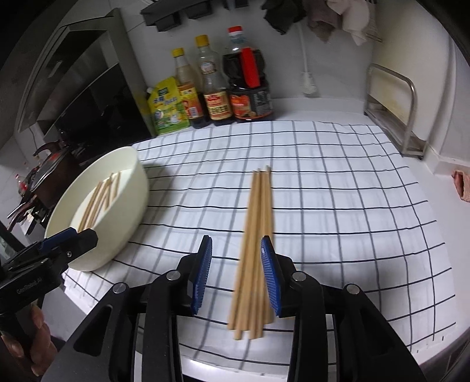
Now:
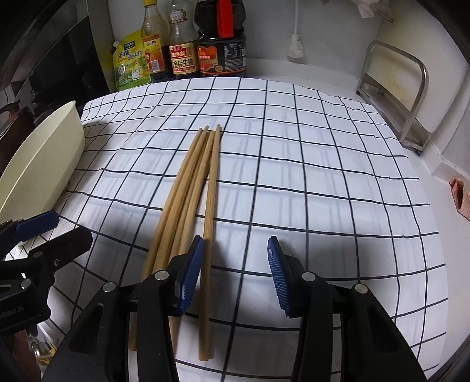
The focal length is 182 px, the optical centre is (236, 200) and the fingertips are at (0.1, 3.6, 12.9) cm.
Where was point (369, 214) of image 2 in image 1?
[379, 216]
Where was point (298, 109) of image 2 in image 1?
[321, 144]
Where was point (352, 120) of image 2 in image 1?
[362, 145]
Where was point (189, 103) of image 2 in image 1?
[236, 148]
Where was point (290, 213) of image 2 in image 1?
[327, 225]
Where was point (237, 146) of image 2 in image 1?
[284, 182]
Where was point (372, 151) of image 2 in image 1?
[379, 169]
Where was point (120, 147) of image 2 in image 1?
[189, 188]
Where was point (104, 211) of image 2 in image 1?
[191, 237]
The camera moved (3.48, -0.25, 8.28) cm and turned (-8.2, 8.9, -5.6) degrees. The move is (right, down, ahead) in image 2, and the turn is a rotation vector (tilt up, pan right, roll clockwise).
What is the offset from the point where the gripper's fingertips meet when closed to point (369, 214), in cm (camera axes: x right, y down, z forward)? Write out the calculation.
Match in image 1: (379, 216)
Lens distortion: too large to triangulate
Depth by eye ≈ 14.1 cm
Right of the camera ≈ 13.0 cm
Down from the camera ≈ 1.3 cm
From the fingertips = (right, down, depth) - fingertips = (13.0, 1.3, 14.1) - (0.1, 3.6, 12.9) = (12.9, -2.3, 1.2) cm
Would the fingertips close on that exact spot? no
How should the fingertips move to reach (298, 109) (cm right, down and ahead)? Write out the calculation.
Match in image 1: (321, 144)
Lens distortion: too large to triangulate
Depth by eye ≈ 23.8 cm
Right of the camera ≈ 9.5 cm
Down from the camera ≈ -13.8 cm
From the fingertips = (right, down, depth) - fingertips = (9.5, -13.8, 23.8) - (0.1, 3.6, 12.9) = (9.4, -17.4, 10.9) cm
Would the fingertips close on that exact spot? no
